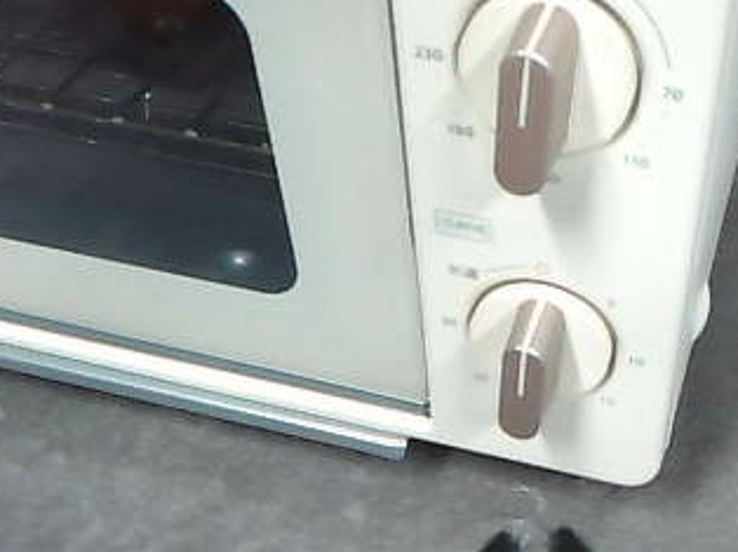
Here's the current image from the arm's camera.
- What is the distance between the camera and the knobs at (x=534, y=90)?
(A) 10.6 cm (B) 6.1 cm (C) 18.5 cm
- (C) 18.5 cm
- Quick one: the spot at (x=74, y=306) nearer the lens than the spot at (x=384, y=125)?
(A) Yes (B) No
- (B) No
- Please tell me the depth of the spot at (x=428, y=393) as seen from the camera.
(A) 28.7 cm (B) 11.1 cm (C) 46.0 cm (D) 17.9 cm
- (A) 28.7 cm
